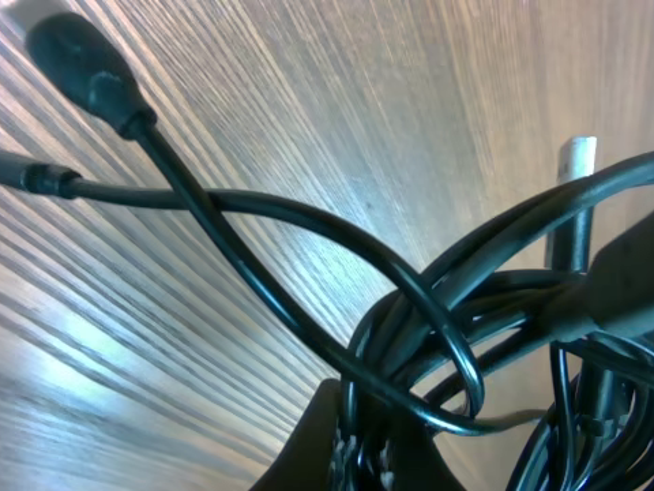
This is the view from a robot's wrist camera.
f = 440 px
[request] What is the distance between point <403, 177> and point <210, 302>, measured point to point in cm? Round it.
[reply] About 12 centimetres
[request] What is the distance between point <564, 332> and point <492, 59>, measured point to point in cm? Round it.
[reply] About 18 centimetres
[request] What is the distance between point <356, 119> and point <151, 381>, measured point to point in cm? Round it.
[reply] About 17 centimetres
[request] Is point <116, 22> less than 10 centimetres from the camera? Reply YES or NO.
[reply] NO
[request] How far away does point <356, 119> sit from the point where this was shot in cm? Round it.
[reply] About 21 centimetres
